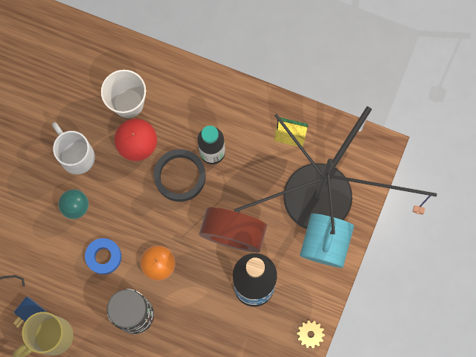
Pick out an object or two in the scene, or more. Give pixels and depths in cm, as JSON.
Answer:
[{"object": "mug", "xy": [45, 335], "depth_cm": 188.4}, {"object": "gear", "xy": [314, 330], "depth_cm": 187.1}]

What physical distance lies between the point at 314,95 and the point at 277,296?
1.127 metres

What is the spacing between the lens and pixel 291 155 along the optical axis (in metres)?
1.956

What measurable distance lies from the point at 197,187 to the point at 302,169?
0.669 ft

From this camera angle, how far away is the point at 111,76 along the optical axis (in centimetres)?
191.2

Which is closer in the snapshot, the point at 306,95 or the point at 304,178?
the point at 304,178

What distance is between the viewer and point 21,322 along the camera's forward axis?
1860mm

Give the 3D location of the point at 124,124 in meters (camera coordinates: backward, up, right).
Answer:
(-1.906, 0.102, -0.214)

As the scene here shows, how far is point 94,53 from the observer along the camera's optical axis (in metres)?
2.003

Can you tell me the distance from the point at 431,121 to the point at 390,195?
0.811ft

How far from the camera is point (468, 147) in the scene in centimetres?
288.1

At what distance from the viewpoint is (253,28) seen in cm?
296.2

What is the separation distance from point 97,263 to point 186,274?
0.169m

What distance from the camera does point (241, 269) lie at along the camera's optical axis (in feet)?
5.548

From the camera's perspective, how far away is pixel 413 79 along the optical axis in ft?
9.596

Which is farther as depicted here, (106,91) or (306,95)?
(306,95)

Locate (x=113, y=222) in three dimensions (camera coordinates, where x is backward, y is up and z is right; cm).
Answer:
(-193.2, -8.3, -23.8)
